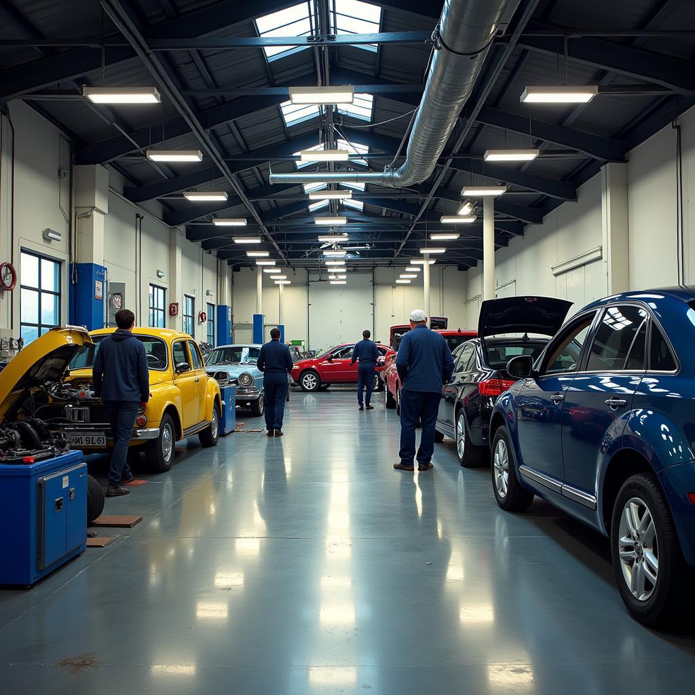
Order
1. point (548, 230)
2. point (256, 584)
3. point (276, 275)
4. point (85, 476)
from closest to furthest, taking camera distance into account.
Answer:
point (256, 584), point (85, 476), point (548, 230), point (276, 275)

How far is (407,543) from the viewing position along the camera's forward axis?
4543mm

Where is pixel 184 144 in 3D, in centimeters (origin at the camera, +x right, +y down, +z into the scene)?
(-430, -537, 1647)

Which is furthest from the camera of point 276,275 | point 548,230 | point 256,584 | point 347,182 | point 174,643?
point 276,275

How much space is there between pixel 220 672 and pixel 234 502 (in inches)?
126

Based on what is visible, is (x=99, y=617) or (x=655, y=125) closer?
(x=99, y=617)

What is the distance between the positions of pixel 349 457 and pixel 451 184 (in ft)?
48.8

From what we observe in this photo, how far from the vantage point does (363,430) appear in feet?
36.6

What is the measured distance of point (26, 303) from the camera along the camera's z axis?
1280cm

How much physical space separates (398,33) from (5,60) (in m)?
6.84

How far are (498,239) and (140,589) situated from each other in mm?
25363

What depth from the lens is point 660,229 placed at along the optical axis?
13.0 m

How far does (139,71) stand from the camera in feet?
39.5

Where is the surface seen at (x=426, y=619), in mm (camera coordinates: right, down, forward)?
(405, 1392, 3191)

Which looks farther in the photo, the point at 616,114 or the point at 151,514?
the point at 616,114

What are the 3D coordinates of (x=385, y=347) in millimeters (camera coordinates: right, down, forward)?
(1189, 11, 19312)

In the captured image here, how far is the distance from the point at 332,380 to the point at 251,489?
1473cm

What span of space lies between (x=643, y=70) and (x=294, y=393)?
14.5 m

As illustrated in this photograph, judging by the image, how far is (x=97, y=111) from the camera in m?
12.9

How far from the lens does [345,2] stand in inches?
436

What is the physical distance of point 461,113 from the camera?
1389 centimetres

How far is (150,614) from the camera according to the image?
3.28 meters

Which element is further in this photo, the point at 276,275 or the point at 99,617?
the point at 276,275
